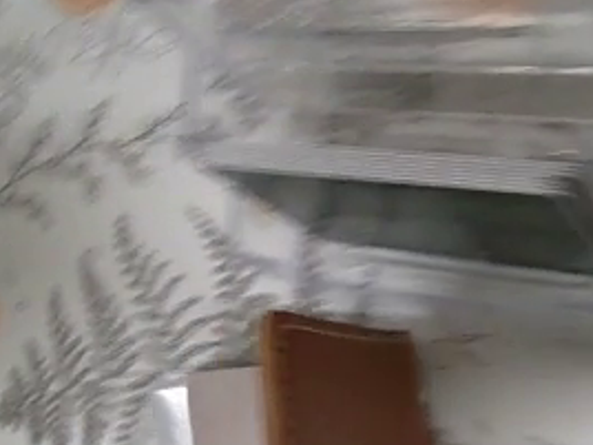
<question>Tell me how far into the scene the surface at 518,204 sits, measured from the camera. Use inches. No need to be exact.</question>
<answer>6</answer>
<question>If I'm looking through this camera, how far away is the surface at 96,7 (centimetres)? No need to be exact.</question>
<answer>31</answer>
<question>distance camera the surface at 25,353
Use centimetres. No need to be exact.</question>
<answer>31</answer>
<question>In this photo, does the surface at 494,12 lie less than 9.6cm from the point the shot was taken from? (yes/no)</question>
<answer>no</answer>
